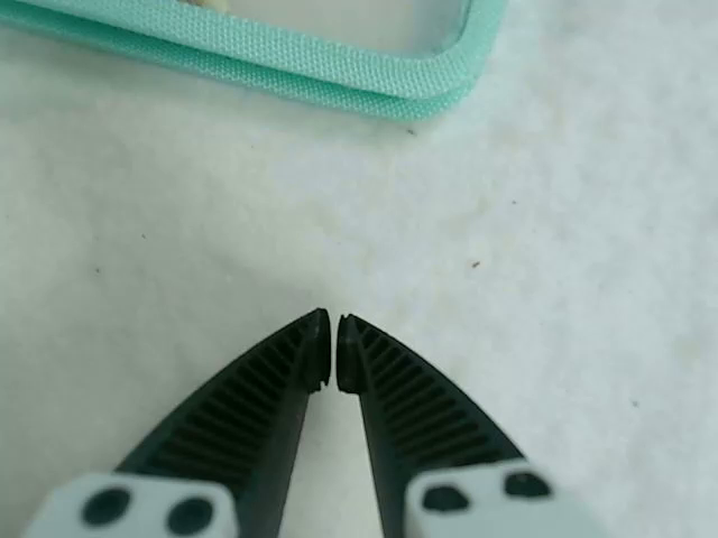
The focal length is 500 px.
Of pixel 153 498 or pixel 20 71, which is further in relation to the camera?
pixel 20 71

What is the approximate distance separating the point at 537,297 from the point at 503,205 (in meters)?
0.030

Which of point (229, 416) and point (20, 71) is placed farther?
point (20, 71)

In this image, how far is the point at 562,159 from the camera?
159 mm

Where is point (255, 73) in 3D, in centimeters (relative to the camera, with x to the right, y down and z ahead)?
(-3.6, -6.1, 15.8)

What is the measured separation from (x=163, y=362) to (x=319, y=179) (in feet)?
0.236

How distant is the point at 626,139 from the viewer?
16.1 centimetres

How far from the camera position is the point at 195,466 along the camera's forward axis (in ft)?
0.277

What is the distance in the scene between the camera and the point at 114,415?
0.482 ft

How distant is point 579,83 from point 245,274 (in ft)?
0.400

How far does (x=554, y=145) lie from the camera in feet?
0.525

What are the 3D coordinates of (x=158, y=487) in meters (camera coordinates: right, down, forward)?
(-0.031, 0.032, 0.075)

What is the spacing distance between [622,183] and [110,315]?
0.529ft

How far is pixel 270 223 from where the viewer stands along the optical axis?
0.155 meters

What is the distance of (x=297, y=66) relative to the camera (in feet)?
0.495

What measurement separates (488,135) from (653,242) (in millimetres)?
61

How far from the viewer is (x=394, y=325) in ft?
0.497

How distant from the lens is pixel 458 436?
0.091 meters

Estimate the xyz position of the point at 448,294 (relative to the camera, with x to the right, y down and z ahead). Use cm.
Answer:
(2.4, 0.8, 15.3)

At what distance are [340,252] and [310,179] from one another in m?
0.025
